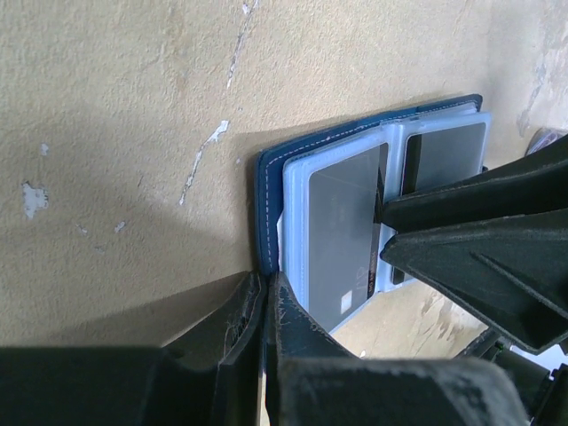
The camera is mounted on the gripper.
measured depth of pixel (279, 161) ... 13.3 centimeters.
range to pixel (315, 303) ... 16.9 centimeters.
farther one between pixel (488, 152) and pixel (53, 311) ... Pixel (488, 152).
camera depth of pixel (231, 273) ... 14.3 centimeters.
